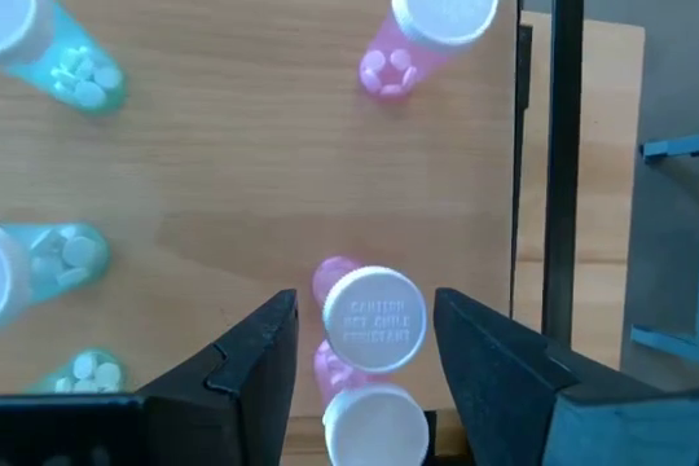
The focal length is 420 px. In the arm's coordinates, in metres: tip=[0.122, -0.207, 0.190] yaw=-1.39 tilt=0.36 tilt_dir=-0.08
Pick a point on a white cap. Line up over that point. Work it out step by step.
White cap: pixel (374, 317)
Where the gripper would land: (373, 304)
Offset right in the image ≈ -0.001 m
Offset up in the image ≈ -0.003 m
Image right, in the arm's axes = (cos(yaw), sin(yaw)) = (cos(-1.39), sin(-1.39)) = (0.180, -0.984)
Image up, in the arm's axes = (-sin(yaw), cos(yaw)) = (0.984, 0.180)
Move = offset right · image right + offset up · image up = -0.001 · (0.180, -0.984) + (-0.003) · (0.984, 0.180) = (-0.003, 0.000) m
Target = tip + move = (0.122, -0.207) + (-0.003, 0.000) = (0.119, -0.207) m
Distance to move = √((-0.003)² + 0.000²) = 0.003 m
Lined up before moving (within 0.02 m)? 0.003 < 0.02, so yes
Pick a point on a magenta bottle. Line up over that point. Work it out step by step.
Magenta bottle: pixel (430, 30)
Where the gripper would land: (373, 304)
Offset right in the image ≈ 0.014 m
Offset up in the image ≈ 0.070 m
Image right, in the arm's axes = (cos(yaw), sin(yaw)) = (cos(-1.39), sin(-1.39)) = (0.180, -0.984)
Image up, in the arm's axes = (-sin(yaw), cos(yaw)) = (0.984, 0.180)
Move = offset right · image right + offset up · image up = 0.014 · (0.180, -0.984) + 0.070 · (0.984, 0.180) = (0.071, -0.001) m
Target = tip + move = (0.122, -0.207) + (0.071, -0.001) = (0.193, -0.208) m
Distance to move = √(0.071² + (-0.001)²) = 0.071 m
Lined up before moving (within 0.02 m)? 0.071 ≥ 0.02, so no
